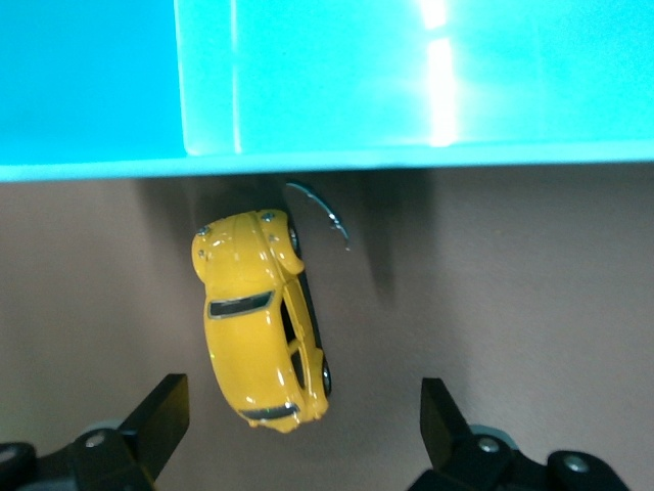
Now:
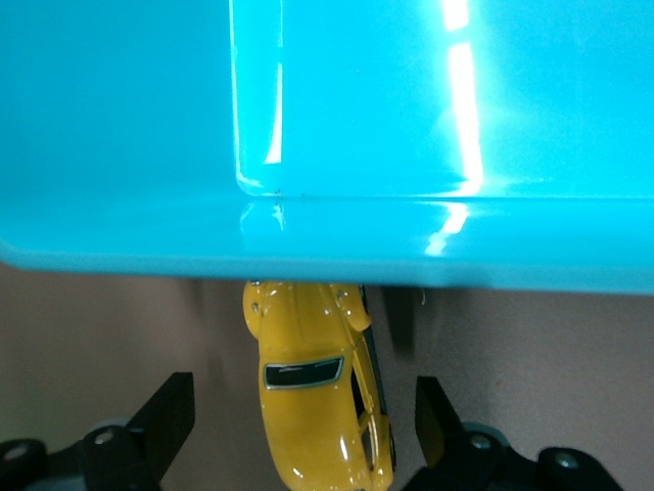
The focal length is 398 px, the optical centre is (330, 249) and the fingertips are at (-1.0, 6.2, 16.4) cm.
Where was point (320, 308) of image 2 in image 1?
[255, 252]
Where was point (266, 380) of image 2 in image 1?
[210, 313]
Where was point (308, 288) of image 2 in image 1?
[244, 237]
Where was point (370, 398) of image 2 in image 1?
[301, 328]
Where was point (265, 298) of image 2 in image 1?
[209, 246]
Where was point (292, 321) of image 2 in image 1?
[231, 264]
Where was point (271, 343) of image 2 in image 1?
[214, 282]
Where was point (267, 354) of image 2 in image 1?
[211, 292]
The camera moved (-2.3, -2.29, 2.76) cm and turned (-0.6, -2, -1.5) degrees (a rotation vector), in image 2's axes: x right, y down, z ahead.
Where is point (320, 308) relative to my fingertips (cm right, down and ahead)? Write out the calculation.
Same point in image 1: (255, 252)
Lens distortion: small
With the camera's turn undone = (255, 252) rotated by (0.6, 2, 1.5) degrees = (269, 246)
Disparity in y = 246 - 308 = -62 px
Pixels from centre = 246 - 249 = -3 px
Depth = (focal length × move down - pixels from centre × move ahead) / disparity = (398 × (-2.29) - (-3) × 2.76) / (-62) = (-911.42 - (-8.28)) / (-62) = -903.14 / (-62) = 14.6 cm
Right of the camera = (x - centre x) × depth / focal length = (320 - 330) × 14.6 / 398 = -0.4 cm
Down from the camera = (y - centre y) × depth / focal length = (308 - 249) × 14.6 / 398 = 2.2 cm
From the fingertips = (right, down, depth) - fingertips = (-0.4, 2.2, 14.6) - (-1.0, 6.2, 16.4) = (0.6, -4.0, -1.8) cm
Would closing now pinch that exact spot? no
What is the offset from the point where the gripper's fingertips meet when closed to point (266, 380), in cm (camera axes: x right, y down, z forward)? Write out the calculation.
Same point in image 1: (210, 313)
Lens distortion: small
With the camera's turn undone = (210, 313) rotated by (0.6, 2, 1.5) degrees = (224, 305)
Disparity in y = 305 - 380 = -75 px
Pixels from centre = 305 - 249 = 56 px
Depth = (focal length × move down - pixels from centre × move ahead) / disparity = (398 × (-2.29) - 56 × 2.76) / (-75) = (-911.42 - 154.56) / (-75) = -1065.98 / (-75) = 14.2 cm
Right of the camera = (x - centre x) × depth / focal length = (266 - 330) × 14.2 / 398 = -2.3 cm
Down from the camera = (y - centre y) × depth / focal length = (380 - 249) × 14.2 / 398 = 4.7 cm
From the fingertips = (right, down, depth) - fingertips = (-2.3, 4.7, 14.2) - (-1.0, 6.2, 16.4) = (-1.3, -1.5, -2.2) cm
Would closing now pinch that exact spot? maybe
